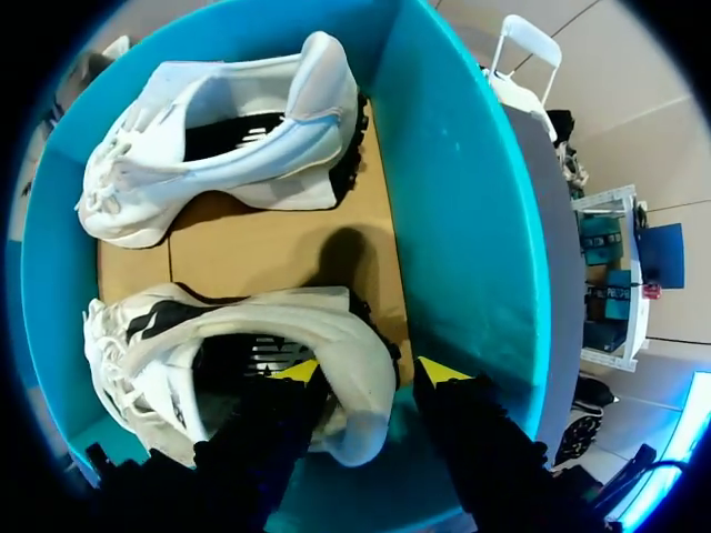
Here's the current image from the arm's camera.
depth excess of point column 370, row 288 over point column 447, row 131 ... 95 millimeters
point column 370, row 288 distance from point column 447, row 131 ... 130 millimeters
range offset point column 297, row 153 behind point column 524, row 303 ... 34 millimeters
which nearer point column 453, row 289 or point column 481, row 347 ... Point column 481, row 347
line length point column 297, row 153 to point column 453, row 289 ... 108 millimeters
